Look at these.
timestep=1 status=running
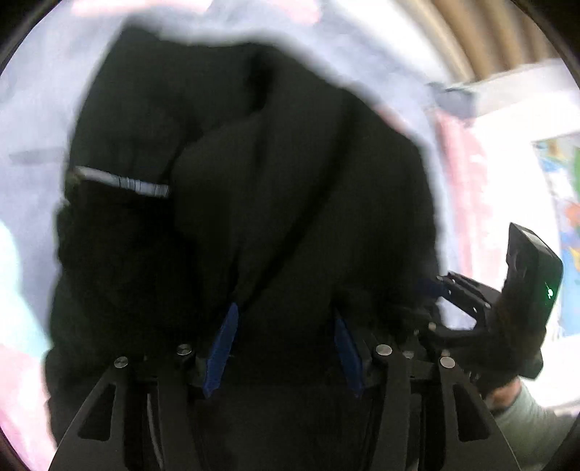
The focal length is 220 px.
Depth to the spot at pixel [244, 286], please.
11.3 centimeters
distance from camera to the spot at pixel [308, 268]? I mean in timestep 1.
11.6 centimeters
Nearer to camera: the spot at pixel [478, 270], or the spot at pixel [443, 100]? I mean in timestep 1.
the spot at pixel [478, 270]
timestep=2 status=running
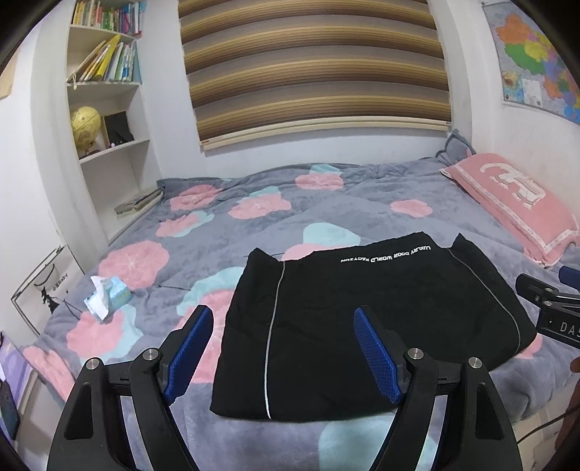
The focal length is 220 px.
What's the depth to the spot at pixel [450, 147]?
88.6 centimeters
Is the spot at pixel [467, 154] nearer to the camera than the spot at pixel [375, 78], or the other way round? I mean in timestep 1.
the spot at pixel [375, 78]
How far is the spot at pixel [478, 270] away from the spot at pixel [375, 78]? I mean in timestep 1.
60.7 centimeters
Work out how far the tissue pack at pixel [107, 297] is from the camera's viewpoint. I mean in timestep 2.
42.6 centimeters
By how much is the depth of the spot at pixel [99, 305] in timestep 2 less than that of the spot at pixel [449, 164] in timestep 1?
15.0 centimeters
